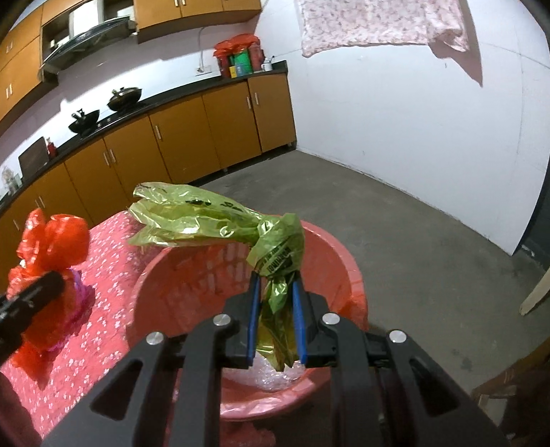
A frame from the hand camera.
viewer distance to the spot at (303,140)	183 cm.
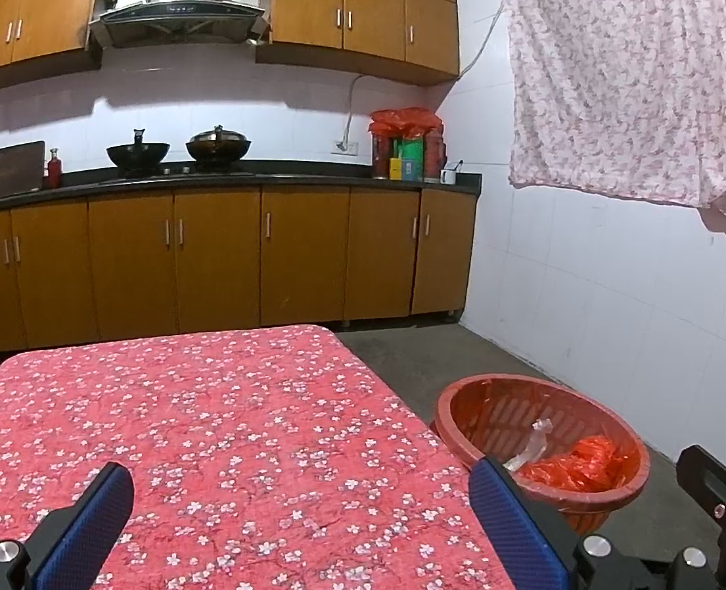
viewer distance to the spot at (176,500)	26 cm.
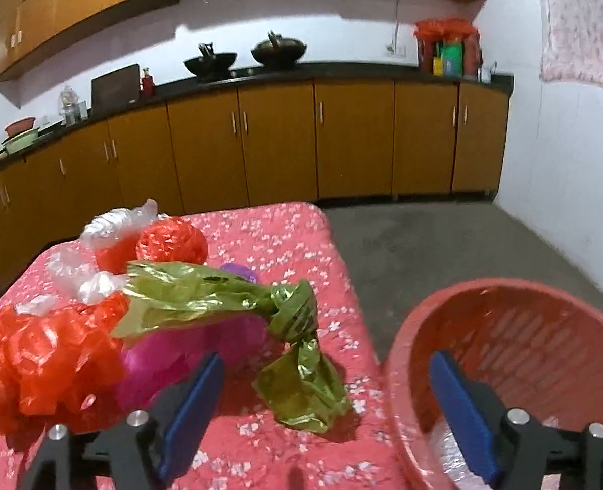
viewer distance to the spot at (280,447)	15 cm.
